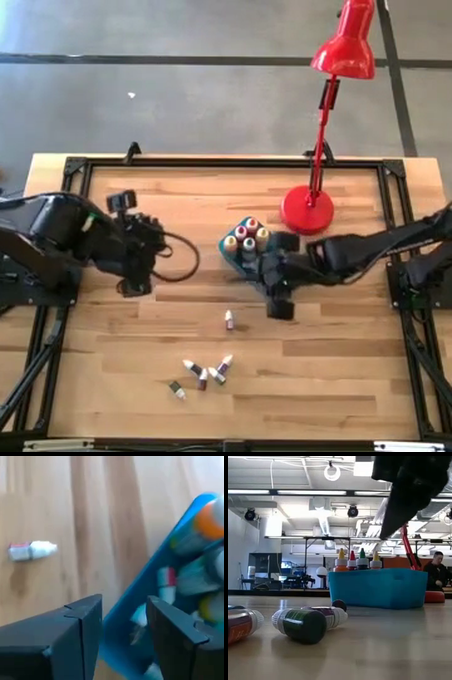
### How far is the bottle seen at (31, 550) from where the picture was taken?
215 mm

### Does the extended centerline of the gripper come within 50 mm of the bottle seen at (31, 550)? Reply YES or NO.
NO

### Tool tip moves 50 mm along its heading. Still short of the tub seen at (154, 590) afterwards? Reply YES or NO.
YES

